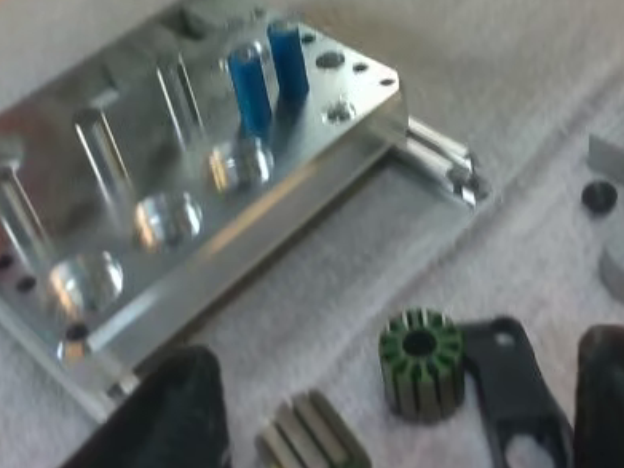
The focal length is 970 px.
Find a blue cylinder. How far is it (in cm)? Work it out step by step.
Pixel: (284, 35)
Endpoints: (281, 22), (298, 104)
Size in the image = √((298 − 281)² + (104 − 22)²) = 84 px
Real size ≈ 4.8 cm
Depth = focal length × real size / size in the image = 970 × 4.8 / 84 = 55.4 cm
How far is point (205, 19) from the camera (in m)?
0.620
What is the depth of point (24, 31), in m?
0.730
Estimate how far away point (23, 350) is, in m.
0.516
